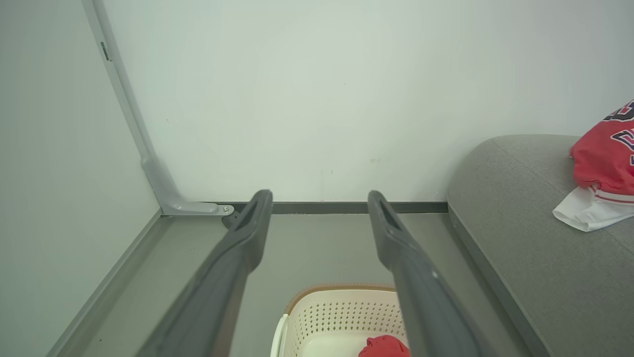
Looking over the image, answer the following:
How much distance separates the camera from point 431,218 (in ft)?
2.812

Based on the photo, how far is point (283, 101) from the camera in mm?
621

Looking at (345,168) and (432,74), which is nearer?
(432,74)

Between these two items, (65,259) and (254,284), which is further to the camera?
(254,284)

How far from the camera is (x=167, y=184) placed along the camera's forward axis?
0.723 metres

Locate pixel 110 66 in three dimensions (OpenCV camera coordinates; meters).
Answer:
(-0.475, -0.280, 0.518)

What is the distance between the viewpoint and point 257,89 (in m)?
0.598

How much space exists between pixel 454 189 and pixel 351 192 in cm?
31.4

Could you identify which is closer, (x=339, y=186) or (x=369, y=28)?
(x=369, y=28)

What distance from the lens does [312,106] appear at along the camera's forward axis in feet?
2.073

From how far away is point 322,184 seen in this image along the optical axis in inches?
30.91

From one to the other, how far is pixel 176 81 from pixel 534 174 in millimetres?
850

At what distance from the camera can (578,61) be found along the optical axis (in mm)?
580

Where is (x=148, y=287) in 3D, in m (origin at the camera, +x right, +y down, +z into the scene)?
(-0.440, 0.254, 0.602)

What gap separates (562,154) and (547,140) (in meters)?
0.089

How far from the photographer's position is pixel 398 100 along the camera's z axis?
0.632 meters

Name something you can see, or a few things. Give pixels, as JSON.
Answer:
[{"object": "red garment", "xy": [384, 345]}]

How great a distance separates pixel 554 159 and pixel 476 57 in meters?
0.298
